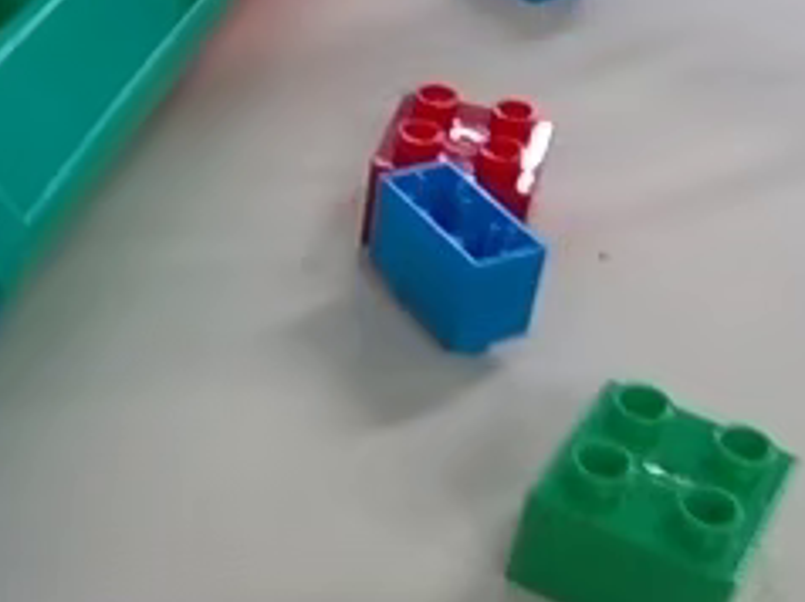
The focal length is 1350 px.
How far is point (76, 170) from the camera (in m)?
0.224
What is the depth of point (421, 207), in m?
0.247
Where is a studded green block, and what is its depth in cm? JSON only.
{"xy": [644, 522], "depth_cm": 19.1}
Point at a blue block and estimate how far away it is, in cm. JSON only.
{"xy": [454, 251], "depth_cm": 23.0}
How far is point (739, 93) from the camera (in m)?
0.319
